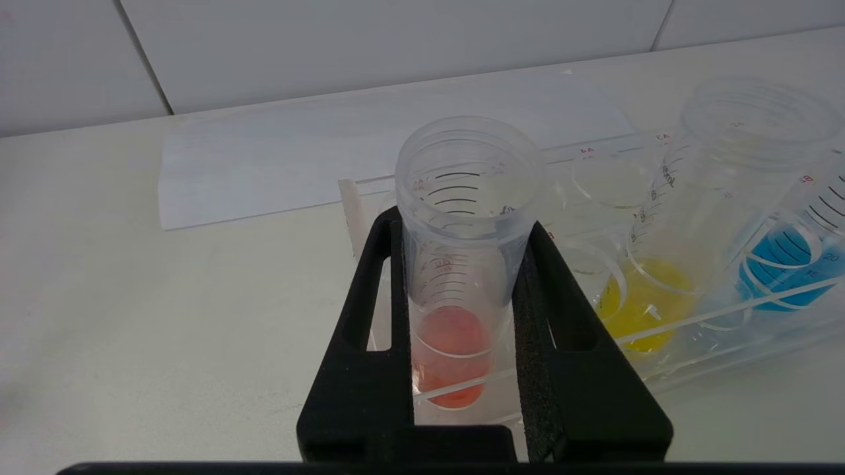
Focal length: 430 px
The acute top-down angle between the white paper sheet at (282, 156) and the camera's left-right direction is 17 deg.
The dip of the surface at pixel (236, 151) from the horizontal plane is 4 deg.
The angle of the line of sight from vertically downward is 39 deg.
